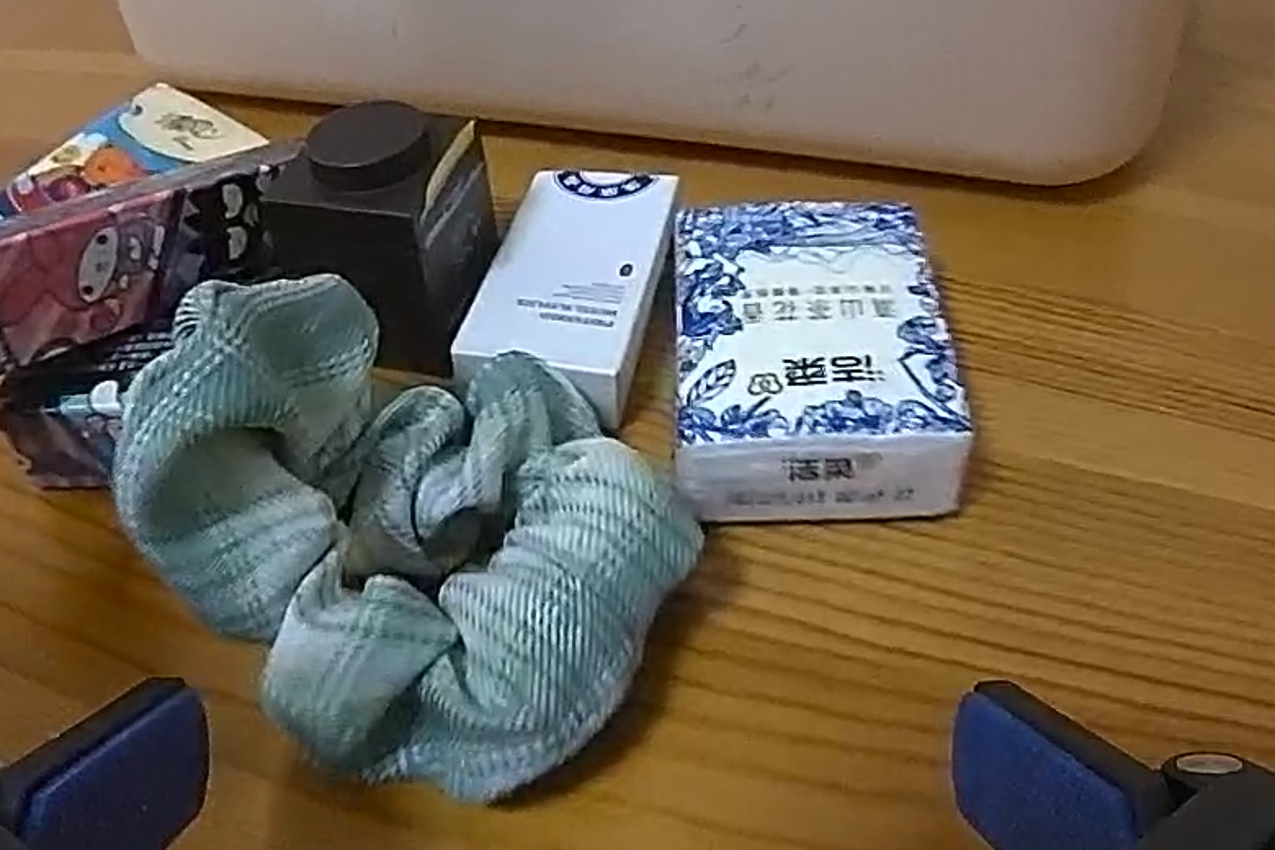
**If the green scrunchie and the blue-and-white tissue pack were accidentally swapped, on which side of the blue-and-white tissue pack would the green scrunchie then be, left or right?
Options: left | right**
right

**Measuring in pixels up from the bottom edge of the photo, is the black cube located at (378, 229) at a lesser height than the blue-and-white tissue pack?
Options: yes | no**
no

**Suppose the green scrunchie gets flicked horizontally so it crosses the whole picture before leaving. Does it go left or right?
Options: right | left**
right

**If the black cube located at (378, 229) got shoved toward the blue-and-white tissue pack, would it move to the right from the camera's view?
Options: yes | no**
yes

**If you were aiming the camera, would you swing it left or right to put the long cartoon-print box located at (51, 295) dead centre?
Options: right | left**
left

